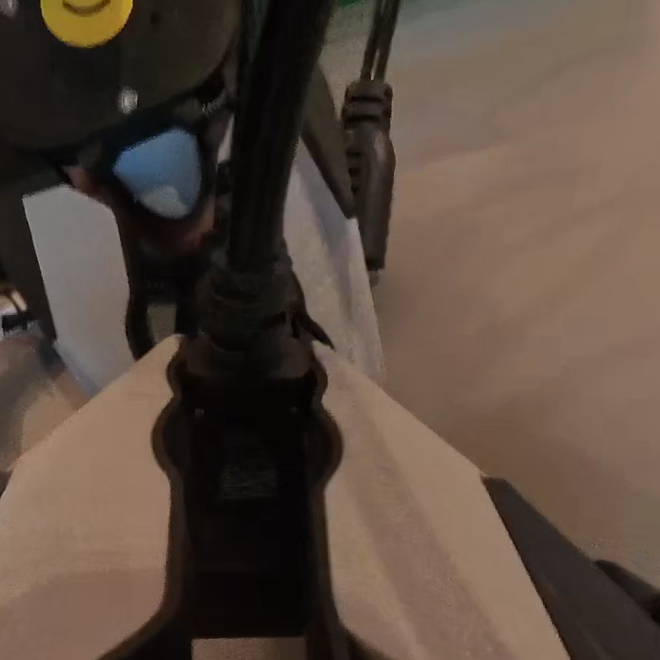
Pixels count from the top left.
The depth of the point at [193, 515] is 4 inches.
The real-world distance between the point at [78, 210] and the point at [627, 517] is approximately 7 inches.
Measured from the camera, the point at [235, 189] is 4 inches away.
